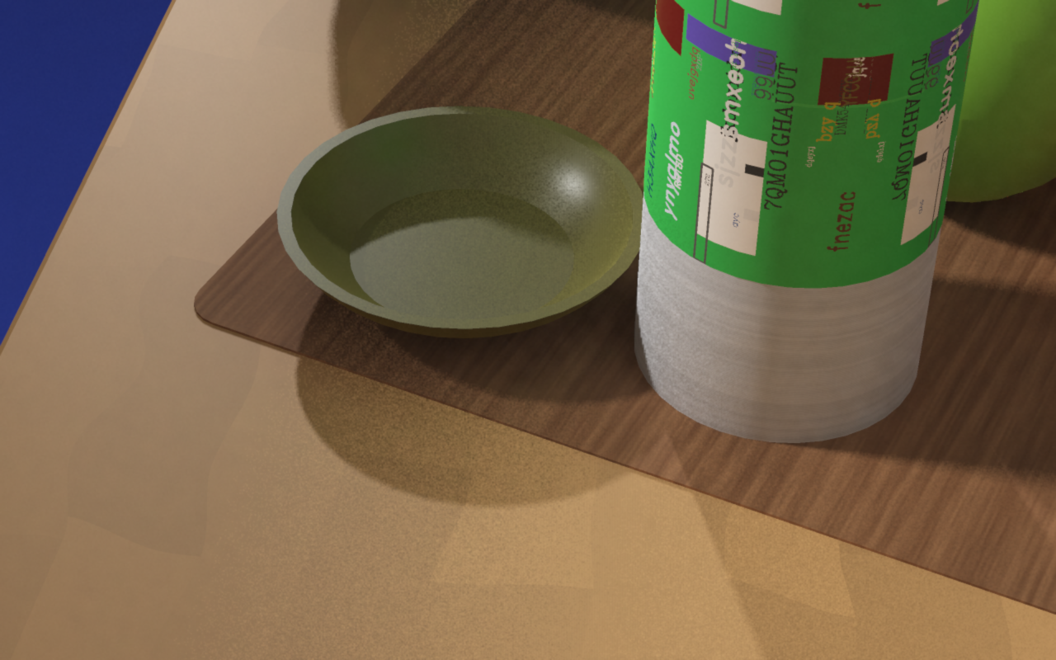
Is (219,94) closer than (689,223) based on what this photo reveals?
No

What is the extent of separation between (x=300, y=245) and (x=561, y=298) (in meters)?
0.056

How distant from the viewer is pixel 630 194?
529 mm

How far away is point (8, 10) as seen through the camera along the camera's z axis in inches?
92.52

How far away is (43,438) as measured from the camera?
49.0 centimetres

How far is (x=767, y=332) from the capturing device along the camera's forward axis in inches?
18.71

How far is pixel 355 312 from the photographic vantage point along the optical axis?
0.502m

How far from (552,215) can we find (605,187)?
1.4 cm

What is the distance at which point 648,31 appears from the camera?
0.609 m

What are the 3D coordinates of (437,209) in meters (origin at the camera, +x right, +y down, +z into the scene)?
(-0.020, -0.027, 0.544)

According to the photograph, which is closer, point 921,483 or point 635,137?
point 921,483

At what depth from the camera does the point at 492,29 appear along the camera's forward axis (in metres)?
0.609

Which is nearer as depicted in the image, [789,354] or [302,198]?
[789,354]

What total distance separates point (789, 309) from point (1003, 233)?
98 millimetres

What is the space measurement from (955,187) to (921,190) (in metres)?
0.075

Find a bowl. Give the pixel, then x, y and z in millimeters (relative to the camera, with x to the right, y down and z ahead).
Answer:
(461, 220), at (-15, -24, 541)

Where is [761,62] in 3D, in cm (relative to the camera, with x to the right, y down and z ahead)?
(4.2, -4.8, 43.8)

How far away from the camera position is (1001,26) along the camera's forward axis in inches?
20.18
